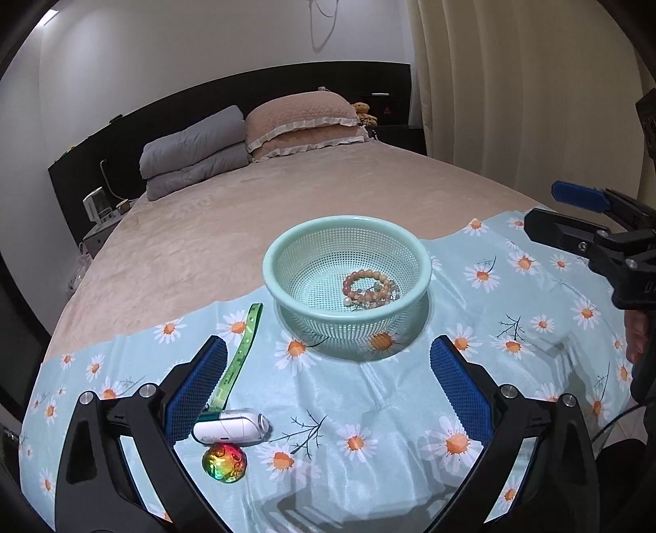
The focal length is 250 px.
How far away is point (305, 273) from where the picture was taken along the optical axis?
0.396 m

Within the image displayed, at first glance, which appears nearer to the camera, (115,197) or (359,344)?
(359,344)

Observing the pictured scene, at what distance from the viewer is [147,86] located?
3.411ft

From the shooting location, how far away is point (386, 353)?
280 millimetres

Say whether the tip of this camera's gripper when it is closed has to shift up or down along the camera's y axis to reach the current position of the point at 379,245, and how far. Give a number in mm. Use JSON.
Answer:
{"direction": "up", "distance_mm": 68}

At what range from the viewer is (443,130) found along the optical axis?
1343mm

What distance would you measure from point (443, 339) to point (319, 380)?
7.34 inches

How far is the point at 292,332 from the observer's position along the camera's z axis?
0.990ft

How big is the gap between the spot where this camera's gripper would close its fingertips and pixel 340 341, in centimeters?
17.9

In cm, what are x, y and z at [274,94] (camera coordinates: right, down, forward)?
(-35.4, -114.7, 136.7)

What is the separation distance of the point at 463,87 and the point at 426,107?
345 millimetres

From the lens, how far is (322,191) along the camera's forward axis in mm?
715

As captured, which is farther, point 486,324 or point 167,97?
point 167,97

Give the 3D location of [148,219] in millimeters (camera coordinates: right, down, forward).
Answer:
(-716, -190, 815)

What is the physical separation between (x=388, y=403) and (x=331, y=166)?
884 mm

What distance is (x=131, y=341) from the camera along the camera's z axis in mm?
318

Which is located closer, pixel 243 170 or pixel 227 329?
pixel 227 329

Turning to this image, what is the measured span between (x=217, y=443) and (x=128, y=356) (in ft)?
0.759

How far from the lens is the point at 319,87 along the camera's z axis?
4.686 ft

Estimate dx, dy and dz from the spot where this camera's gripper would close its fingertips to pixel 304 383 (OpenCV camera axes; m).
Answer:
(-0.025, 0.092, 0.124)

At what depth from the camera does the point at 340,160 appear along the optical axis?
100.3 cm

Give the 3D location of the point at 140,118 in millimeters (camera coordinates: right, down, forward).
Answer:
(-1254, -992, 1116)

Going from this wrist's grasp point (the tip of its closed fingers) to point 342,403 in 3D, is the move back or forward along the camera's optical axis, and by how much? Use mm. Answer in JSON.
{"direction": "forward", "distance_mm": 101}

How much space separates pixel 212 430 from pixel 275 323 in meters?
0.160

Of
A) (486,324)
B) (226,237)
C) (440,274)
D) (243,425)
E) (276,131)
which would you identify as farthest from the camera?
(276,131)

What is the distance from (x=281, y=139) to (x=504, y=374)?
1.405 metres

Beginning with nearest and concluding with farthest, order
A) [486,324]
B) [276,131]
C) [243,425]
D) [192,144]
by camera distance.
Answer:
[243,425] → [486,324] → [192,144] → [276,131]
